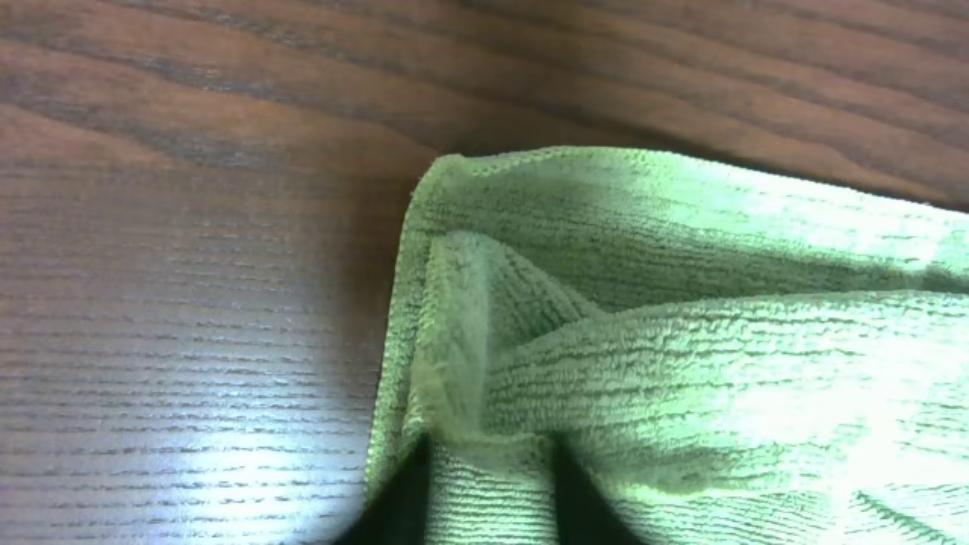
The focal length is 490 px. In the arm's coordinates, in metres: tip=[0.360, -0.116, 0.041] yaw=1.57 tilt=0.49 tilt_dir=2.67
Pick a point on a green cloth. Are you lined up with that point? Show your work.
Green cloth: pixel (671, 256)
Spot straight below the gripper: (443, 383)
Error right in the picture ≈ 0.071 m
Error up in the picture ≈ 0.038 m
Picture right, in the arm's axes = (cos(yaw), sin(yaw)) = (cos(1.57), sin(1.57)) = (0.001, 1.000)
Picture up, in the arm's axes = (-sin(yaw), cos(yaw)) = (-1.000, 0.001)
Move = error right * picture right + error up * picture up = 0.071 * (0.001, 1.000) + 0.038 * (-1.000, 0.001) = (-0.038, 0.071) m
Goal = tip + move = (0.360, -0.116) + (-0.038, 0.071) = (0.322, -0.045) m
Length of the move = sqrt((-0.038)^2 + 0.071^2) = 0.081 m
Lined up (within 0.02 m)? 0.081 >= 0.02, so no
